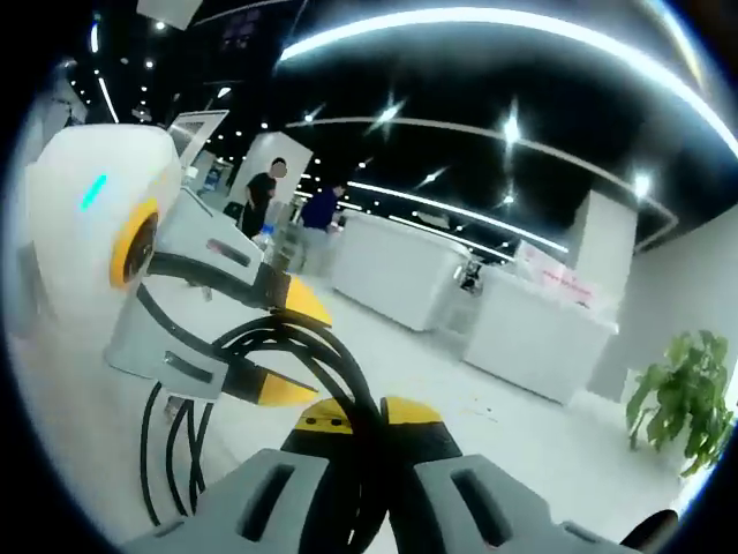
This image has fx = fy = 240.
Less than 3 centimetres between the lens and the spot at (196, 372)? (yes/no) no
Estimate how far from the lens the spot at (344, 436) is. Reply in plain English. Maybe 6.6 centimetres.
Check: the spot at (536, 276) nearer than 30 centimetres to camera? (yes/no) no
